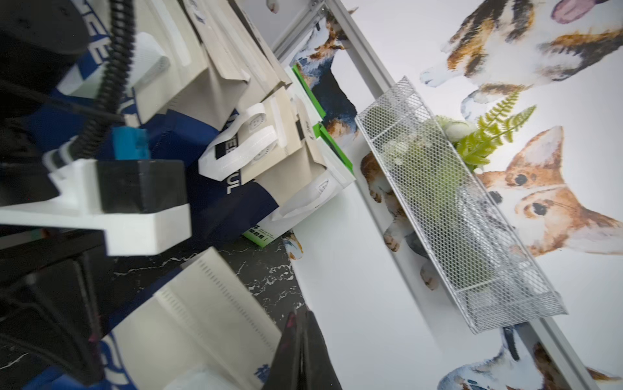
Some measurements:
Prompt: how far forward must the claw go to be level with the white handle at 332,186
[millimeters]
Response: 316

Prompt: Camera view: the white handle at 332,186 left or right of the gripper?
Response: right

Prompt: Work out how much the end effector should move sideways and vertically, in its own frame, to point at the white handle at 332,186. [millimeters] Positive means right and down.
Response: 52, 78

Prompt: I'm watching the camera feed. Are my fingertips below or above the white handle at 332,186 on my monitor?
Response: below

